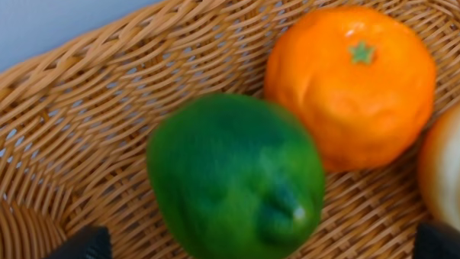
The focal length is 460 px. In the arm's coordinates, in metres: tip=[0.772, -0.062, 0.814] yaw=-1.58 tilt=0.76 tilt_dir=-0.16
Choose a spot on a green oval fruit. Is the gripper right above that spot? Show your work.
Green oval fruit: pixel (237, 180)
Going straight down, the gripper lands at: (251, 245)
Gap right in the image ≈ -0.005 m
Gap up in the image ≈ 0.018 m
Image right, in the arm's axes = (cos(yaw), sin(yaw)) = (cos(-1.58), sin(-1.58)) = (-0.009, -1.000)
Image up, in the arm's axes = (-sin(yaw), cos(yaw)) = (1.000, -0.009)
Move = gap right · image right + gap up · image up = -0.005 · (-0.009, -1.000) + 0.018 · (1.000, -0.009) = (0.018, 0.005) m
New position = tip + move = (0.772, -0.062) + (0.018, 0.005) = (0.790, -0.057) m
Distance to move = √(0.018² + 0.005²) = 0.019 m
Lined up (within 0.02 m)? 0.019 < 0.02, so yes
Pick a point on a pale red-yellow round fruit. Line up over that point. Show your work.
Pale red-yellow round fruit: pixel (458, 161)
Going straight down, the gripper lands at: (251, 245)
Gap right in the image ≈ 0.079 m
Gap up in the image ≈ 0.032 m
Image right, in the arm's axes = (cos(yaw), sin(yaw)) = (cos(-1.58), sin(-1.58)) = (-0.009, -1.000)
Image up, in the arm's axes = (-sin(yaw), cos(yaw)) = (1.000, -0.009)
Move = gap right · image right + gap up · image up = 0.079 · (-0.009, -1.000) + 0.032 · (1.000, -0.009) = (0.031, -0.079) m
New position = tip + move = (0.772, -0.062) + (0.031, -0.079) = (0.803, -0.141) m
Distance to move = √(0.031² + (-0.079)²) = 0.085 m
Already lined up (within 0.02 m)? 0.085 ≥ 0.02, so no
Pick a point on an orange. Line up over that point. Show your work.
Orange: pixel (351, 85)
Going straight down, the gripper lands at: (251, 245)
Gap right in the image ≈ 0.039 m
Gap up in the image ≈ 0.058 m
Image right, in the arm's axes = (cos(yaw), sin(yaw)) = (cos(-1.58), sin(-1.58)) = (-0.009, -1.000)
Image up, in the arm's axes = (-sin(yaw), cos(yaw)) = (1.000, -0.009)
Move = gap right · image right + gap up · image up = 0.039 · (-0.009, -1.000) + 0.058 · (1.000, -0.009) = (0.058, -0.040) m
New position = tip + move = (0.772, -0.062) + (0.058, -0.040) = (0.830, -0.102) m
Distance to move = √(0.058² + (-0.040)²) = 0.070 m
Already lined up (within 0.02 m)? 0.070 ≥ 0.02, so no
